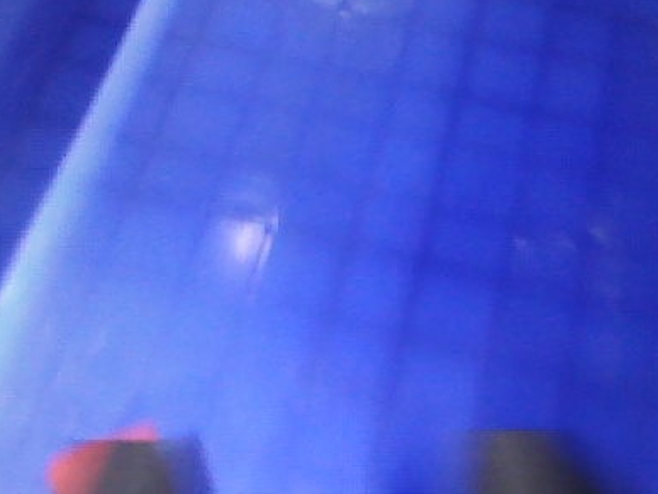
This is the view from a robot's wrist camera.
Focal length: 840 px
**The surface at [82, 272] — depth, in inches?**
13.7 inches

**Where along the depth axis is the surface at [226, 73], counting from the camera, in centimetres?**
40.6 centimetres

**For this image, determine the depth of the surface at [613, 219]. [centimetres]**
37.3 centimetres

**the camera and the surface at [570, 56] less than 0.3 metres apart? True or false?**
False

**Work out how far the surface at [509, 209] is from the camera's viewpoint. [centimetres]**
37.3 centimetres

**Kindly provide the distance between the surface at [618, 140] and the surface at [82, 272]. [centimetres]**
25.0 centimetres

